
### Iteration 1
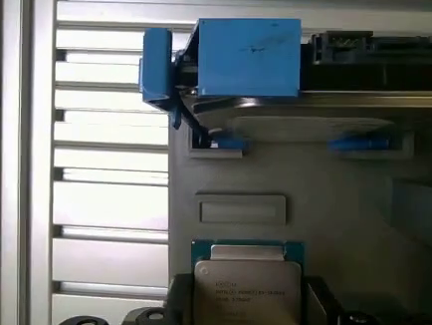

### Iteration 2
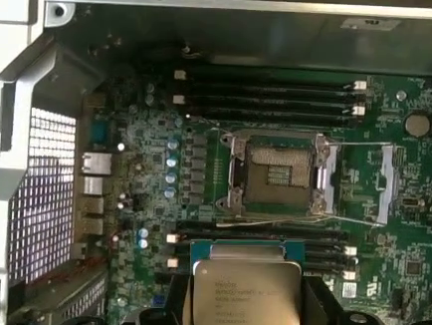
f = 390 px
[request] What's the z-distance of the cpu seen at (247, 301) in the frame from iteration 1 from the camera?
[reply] The camera is 0.138 m from the cpu seen at (247, 301) in the frame from iteration 1.
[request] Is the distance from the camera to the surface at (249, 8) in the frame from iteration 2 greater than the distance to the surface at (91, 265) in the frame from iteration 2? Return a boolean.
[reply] False
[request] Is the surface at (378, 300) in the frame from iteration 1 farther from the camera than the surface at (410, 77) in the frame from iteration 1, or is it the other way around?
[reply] That would be the surface at (378, 300) in the frame from iteration 1.
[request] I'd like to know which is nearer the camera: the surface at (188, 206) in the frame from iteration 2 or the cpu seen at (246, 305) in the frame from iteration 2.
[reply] The cpu seen at (246, 305) in the frame from iteration 2 is the nearer one.
